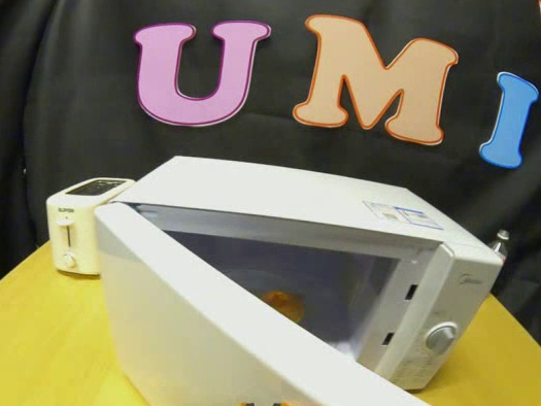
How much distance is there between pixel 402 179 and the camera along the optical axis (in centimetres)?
73.1

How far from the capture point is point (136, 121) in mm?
734

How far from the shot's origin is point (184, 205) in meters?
0.288

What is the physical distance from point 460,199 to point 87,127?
0.945m

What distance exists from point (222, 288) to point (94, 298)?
41.0 cm

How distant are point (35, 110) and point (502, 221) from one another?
1.239 m

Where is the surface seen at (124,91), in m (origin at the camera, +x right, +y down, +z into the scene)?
(-0.344, -0.326, 0.707)

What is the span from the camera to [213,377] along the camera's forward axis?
16.1 centimetres

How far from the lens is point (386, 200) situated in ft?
1.349

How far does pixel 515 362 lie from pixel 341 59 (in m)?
0.765

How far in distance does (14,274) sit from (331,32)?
841 mm

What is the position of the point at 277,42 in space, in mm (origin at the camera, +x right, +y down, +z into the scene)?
(16, -397, 633)

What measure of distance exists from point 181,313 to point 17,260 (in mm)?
840

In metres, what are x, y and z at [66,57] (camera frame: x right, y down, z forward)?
(-0.504, -0.463, 0.651)

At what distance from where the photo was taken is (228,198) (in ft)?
1.063

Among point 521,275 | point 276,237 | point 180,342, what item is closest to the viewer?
point 180,342

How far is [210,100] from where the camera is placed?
0.702m

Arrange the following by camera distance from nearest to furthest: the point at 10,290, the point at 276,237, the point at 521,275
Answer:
the point at 276,237 < the point at 10,290 < the point at 521,275

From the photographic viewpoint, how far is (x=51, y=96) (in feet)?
2.190

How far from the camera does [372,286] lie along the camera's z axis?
382 millimetres

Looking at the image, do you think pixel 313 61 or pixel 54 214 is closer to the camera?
pixel 54 214

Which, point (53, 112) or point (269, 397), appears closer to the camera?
point (269, 397)

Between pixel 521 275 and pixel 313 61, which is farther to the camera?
pixel 521 275
